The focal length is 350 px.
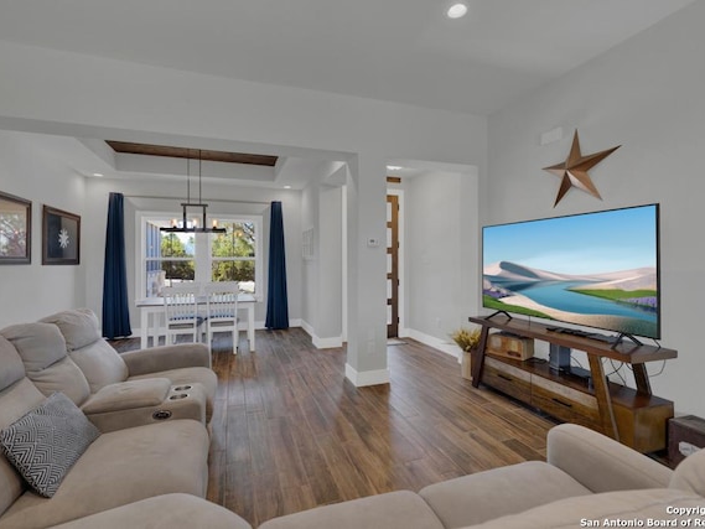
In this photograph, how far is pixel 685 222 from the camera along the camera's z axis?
2.30 m

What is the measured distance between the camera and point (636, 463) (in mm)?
1149

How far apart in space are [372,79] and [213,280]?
4675 mm

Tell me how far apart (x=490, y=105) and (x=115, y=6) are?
3.31 m

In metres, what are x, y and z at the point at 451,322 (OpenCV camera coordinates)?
(1.34, 0.79, 4.73)

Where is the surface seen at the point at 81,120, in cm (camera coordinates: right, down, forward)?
(-207, -110, 265)

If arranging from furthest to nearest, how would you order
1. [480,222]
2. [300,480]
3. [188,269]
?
1. [188,269]
2. [480,222]
3. [300,480]

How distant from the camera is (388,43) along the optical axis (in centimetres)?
260

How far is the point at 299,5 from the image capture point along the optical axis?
7.23ft

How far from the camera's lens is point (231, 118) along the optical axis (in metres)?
3.07

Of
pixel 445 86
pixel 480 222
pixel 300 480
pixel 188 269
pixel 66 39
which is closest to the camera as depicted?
pixel 300 480

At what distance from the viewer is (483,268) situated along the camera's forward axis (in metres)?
3.48

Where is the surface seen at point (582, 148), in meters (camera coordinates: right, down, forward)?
(1.95, -0.98, 2.95)

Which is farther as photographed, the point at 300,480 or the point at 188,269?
the point at 188,269

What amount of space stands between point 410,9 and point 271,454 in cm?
305

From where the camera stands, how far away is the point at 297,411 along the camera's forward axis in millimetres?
2967

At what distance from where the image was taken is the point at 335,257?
17.2ft

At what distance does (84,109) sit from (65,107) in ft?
0.40

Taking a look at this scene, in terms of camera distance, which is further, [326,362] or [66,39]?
[326,362]

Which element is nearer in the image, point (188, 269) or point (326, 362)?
point (326, 362)

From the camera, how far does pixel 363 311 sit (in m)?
3.55

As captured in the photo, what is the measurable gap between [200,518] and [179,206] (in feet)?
19.5

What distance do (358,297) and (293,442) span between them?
1494 mm
